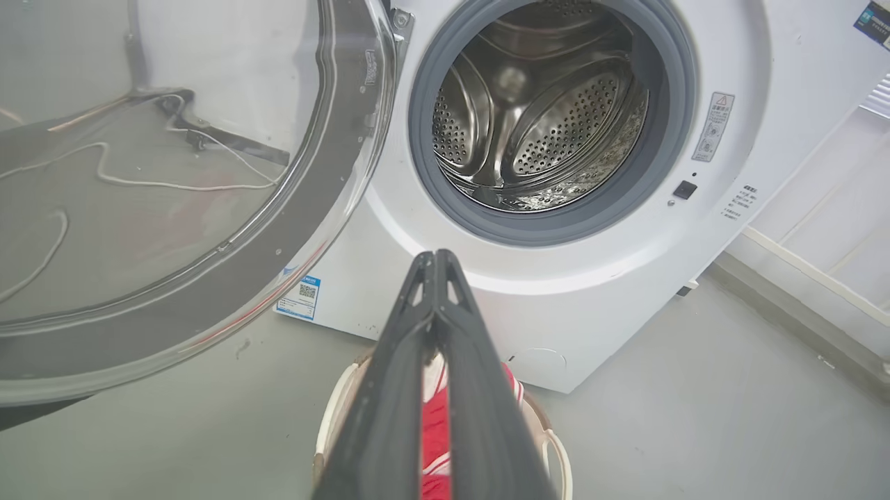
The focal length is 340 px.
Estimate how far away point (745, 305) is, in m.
1.373
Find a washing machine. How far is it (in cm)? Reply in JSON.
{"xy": [576, 305], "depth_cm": 54.9}
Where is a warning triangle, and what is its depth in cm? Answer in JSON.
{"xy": [722, 100], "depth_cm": 38.2}
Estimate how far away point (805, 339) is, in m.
1.313
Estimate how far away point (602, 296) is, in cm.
53.5
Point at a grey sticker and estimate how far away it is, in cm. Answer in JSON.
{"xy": [713, 127], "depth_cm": 40.0}
